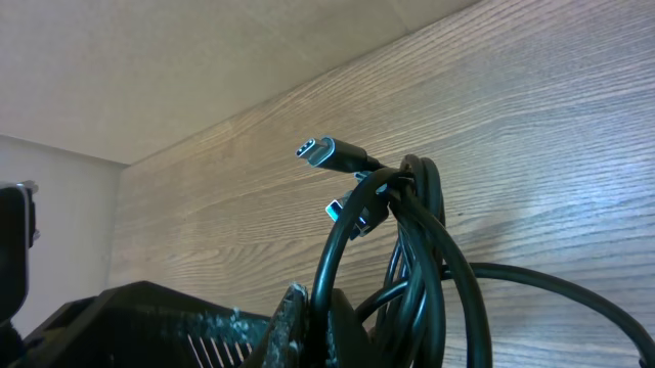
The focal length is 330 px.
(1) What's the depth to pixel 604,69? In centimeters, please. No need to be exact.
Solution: 31 centimeters.
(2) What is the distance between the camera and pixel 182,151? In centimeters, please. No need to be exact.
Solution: 75 centimeters.
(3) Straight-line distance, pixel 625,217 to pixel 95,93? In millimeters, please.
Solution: 728 millimeters.
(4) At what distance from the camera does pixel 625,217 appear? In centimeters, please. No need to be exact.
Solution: 28 centimeters.
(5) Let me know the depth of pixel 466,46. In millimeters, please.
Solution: 395 millimeters.
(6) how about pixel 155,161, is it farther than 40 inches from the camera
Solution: Nope.
